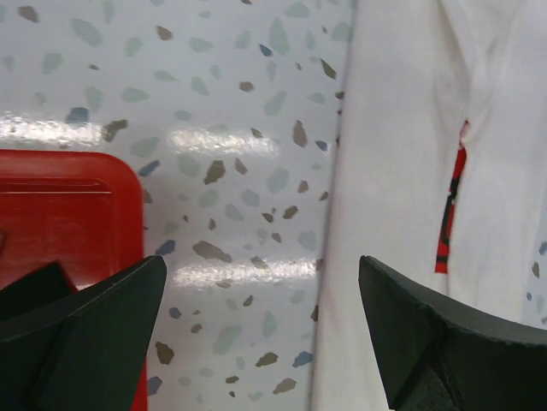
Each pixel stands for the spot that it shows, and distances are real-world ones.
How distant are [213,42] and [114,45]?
66 mm

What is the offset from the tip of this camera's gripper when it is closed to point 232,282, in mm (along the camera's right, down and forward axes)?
(-28, 33, 110)

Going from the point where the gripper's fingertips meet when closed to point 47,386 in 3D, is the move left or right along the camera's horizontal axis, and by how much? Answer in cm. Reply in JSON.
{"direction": "left", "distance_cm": 4.2}

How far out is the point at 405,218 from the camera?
0.30m

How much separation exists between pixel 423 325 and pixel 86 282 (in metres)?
0.21

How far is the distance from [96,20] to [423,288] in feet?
0.81

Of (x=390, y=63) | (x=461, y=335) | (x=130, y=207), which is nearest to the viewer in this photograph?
(x=461, y=335)

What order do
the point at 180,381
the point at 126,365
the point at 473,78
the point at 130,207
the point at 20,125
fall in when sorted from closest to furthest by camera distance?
the point at 126,365
the point at 130,207
the point at 20,125
the point at 180,381
the point at 473,78

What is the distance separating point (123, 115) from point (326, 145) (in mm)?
153

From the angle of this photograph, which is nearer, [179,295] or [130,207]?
[130,207]

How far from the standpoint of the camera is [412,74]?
11.57 inches

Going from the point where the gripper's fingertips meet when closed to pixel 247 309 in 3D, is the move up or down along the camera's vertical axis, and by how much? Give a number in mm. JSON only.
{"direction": "down", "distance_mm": 56}

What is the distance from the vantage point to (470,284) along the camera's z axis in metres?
0.33

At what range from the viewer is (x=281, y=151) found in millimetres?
263

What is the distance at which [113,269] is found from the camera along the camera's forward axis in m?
0.23

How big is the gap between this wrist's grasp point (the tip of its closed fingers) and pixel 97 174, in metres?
0.09

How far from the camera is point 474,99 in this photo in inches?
12.65

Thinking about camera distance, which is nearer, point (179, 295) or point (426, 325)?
point (426, 325)

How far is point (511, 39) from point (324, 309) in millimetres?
325

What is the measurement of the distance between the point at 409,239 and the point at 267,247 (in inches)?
5.35

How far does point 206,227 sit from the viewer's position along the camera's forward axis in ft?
0.81

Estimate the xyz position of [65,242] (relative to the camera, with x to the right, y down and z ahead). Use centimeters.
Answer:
(-13.9, 2.2, 21.5)

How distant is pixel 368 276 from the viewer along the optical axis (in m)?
0.13

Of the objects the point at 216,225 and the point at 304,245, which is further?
the point at 304,245

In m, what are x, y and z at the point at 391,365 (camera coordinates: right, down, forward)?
(0.037, 0.051, 0.107)

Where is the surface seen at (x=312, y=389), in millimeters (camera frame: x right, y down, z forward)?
(29, 158, 289)

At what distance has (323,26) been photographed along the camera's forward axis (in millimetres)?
265
